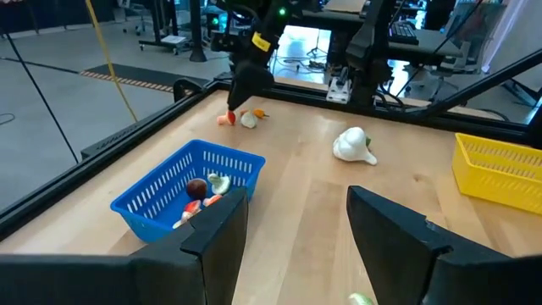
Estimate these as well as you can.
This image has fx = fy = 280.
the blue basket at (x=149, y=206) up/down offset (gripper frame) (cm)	down: 10.9
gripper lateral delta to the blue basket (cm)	left: 15.5
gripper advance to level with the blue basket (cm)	18.2
